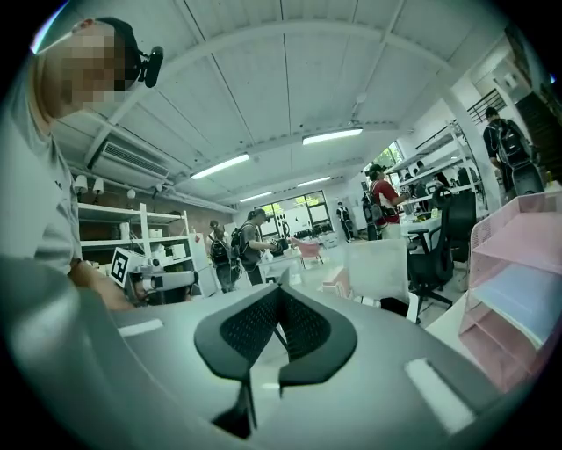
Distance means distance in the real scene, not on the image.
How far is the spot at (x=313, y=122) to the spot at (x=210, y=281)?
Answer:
13.4 feet.
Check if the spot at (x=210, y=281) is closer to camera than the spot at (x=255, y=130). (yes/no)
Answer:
No.
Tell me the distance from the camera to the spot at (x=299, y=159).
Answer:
11.3 feet.
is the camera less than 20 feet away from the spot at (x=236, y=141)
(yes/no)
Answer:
Yes.
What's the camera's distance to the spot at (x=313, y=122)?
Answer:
6.9 feet.
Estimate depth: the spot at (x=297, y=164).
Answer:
12.2 feet.
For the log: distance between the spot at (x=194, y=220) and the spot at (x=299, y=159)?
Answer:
11.8 feet.
